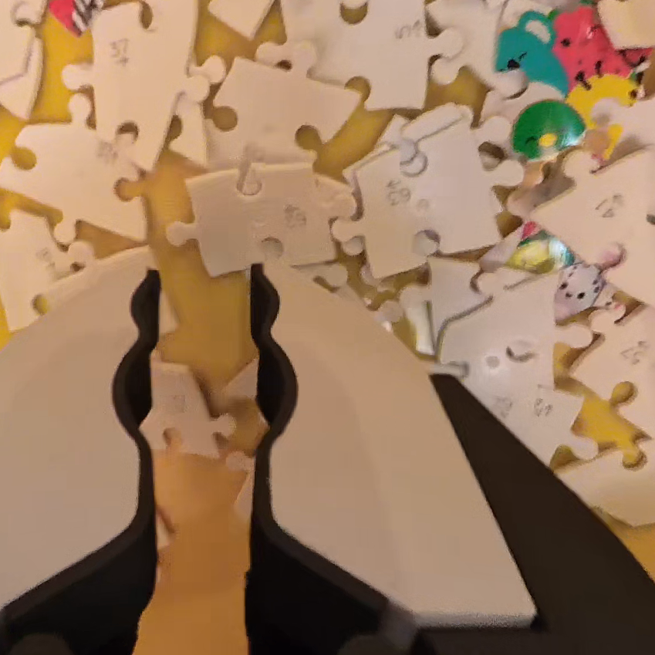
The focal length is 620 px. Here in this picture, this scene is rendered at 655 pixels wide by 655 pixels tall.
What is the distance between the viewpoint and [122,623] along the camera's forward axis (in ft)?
0.234

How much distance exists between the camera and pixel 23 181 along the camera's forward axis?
0.140 meters

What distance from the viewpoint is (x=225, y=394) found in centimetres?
15.8

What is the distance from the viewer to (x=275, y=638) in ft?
0.513

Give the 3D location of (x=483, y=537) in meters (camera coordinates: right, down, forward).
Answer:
(0.016, 0.023, 0.075)

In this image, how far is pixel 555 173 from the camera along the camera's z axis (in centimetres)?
14.4

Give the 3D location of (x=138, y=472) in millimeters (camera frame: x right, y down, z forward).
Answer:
(-24, 18, 75)

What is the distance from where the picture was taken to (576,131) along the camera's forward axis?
0.136 m

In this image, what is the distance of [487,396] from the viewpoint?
0.156m

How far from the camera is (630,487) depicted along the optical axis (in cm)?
16.6

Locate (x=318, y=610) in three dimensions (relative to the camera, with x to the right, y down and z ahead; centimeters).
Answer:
(-0.2, 3.1, 7.1)

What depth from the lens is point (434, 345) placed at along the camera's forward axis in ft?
0.503
